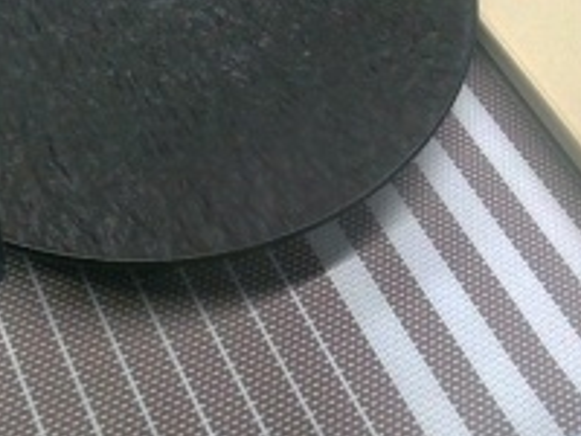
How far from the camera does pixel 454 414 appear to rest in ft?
0.576

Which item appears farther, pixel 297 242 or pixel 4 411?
pixel 297 242

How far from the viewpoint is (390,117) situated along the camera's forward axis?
18.8 centimetres

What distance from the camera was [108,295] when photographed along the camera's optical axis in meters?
0.177

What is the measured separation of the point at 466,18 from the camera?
0.203m

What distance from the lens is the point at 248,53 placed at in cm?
20.3

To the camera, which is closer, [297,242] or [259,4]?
[297,242]

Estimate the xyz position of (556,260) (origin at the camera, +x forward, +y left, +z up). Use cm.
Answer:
(19.8, -8.2, -1.3)

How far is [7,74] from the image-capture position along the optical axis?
0.190 meters

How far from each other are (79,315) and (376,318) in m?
0.084

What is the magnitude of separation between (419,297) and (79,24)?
0.455 feet

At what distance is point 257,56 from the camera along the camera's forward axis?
0.203 meters

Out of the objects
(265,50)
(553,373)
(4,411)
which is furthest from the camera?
(265,50)

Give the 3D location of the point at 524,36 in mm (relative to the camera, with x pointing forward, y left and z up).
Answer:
(230, -85, 66)

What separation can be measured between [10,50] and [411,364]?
15.5 centimetres

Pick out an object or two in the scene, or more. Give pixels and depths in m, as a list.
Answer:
- mat [236,408]: 0.169 m
- plate [135,42]: 0.202 m

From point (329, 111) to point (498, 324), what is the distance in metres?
0.080

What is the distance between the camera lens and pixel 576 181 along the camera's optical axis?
0.211 m
